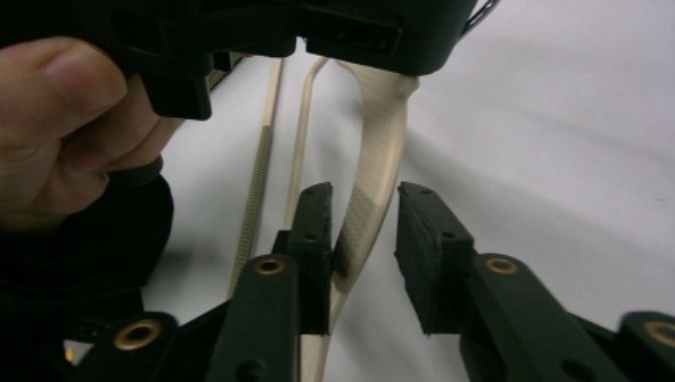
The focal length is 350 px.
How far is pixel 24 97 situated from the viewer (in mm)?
69

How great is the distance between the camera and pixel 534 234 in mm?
115

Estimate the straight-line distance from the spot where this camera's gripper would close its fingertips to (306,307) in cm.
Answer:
4.4

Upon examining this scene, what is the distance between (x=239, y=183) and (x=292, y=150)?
0.042m

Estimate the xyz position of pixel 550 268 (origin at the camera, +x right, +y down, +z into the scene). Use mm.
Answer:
(67, 24, 108)

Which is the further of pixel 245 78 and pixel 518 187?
pixel 245 78

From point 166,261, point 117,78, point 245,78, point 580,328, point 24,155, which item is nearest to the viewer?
point 580,328

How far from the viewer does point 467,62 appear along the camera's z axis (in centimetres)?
17.1

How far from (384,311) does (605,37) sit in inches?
5.54

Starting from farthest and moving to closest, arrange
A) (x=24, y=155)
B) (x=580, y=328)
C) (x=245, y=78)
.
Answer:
(x=245, y=78) → (x=24, y=155) → (x=580, y=328)

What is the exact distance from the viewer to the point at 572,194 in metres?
0.115

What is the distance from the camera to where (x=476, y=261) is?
72mm

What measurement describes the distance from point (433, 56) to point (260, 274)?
67mm

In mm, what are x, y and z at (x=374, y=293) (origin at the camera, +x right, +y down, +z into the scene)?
(15, 40, 133)

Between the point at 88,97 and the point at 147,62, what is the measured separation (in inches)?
0.57

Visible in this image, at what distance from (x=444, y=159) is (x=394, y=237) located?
4.0 centimetres

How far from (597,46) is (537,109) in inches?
1.38

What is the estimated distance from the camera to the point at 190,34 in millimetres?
68

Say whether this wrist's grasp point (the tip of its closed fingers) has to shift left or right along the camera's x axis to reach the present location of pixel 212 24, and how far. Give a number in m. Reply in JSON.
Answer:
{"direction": "left", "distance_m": 0.034}

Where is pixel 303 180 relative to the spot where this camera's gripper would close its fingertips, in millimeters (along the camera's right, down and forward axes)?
(-27, -12, 78)

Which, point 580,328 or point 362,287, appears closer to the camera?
point 580,328

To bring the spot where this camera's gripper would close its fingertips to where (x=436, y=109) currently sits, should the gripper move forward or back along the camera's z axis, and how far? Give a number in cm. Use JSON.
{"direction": "forward", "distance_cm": 5.3}

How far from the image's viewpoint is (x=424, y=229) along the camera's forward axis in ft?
0.261

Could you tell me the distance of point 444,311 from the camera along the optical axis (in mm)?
75

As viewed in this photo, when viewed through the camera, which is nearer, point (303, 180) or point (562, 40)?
point (562, 40)

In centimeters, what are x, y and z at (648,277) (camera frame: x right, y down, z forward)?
(8.6, 2.4, 9.4)

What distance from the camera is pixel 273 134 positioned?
229 mm
